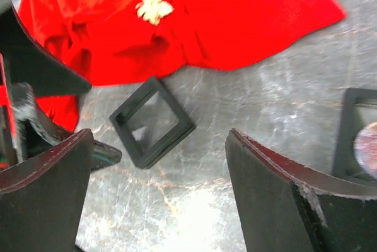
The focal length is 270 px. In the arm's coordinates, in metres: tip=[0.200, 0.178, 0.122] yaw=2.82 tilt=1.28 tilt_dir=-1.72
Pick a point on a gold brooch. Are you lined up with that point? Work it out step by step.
Gold brooch: pixel (154, 7)
Where the gripper would land, going straight down: (223, 159)
Gap right in the picture ≈ -0.061 m
Gap up in the picture ≈ 0.174 m
Picture right, in the arm's axes = (cos(yaw), sin(yaw)) = (cos(2.82), sin(2.82)) = (-0.949, 0.316)
Picture up, in the arm's axes = (-sin(yaw), cos(yaw)) = (-0.316, -0.949)
Move = gap right * picture right + gap up * picture up = -0.061 * (-0.949, 0.316) + 0.174 * (-0.316, -0.949) = (0.003, -0.184) m
New position = tip + move = (0.200, 0.178) + (0.003, -0.184) = (0.203, -0.006) m
Length of the move = sqrt(0.003^2 + (-0.184)^2) = 0.184 m
Lined up (within 0.02 m)? 0.184 >= 0.02, so no
